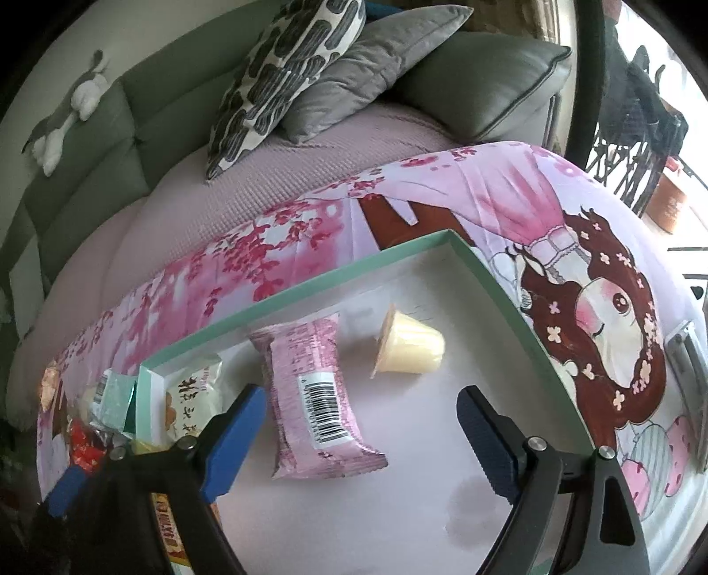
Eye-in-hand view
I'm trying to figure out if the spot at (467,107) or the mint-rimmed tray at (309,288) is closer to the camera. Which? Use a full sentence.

Looking at the spot at (467,107) and the mint-rimmed tray at (309,288), what sits nearer the lens is the mint-rimmed tray at (309,288).

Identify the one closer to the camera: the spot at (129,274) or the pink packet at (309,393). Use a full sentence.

Comparing the spot at (129,274) with the pink packet at (309,393), the nearer to the camera is the pink packet at (309,393).

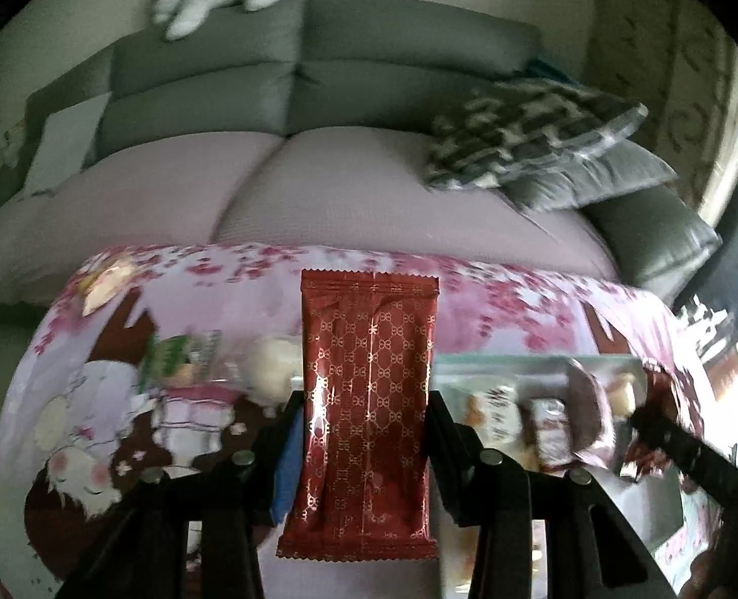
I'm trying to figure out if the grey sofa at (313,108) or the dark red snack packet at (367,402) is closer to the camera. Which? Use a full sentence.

Looking at the grey sofa at (313,108) and the dark red snack packet at (367,402), what sits nearer the lens is the dark red snack packet.

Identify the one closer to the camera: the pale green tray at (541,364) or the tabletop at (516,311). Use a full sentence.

Comparing the pale green tray at (541,364) with the tabletop at (516,311), the nearer to the camera is the pale green tray.

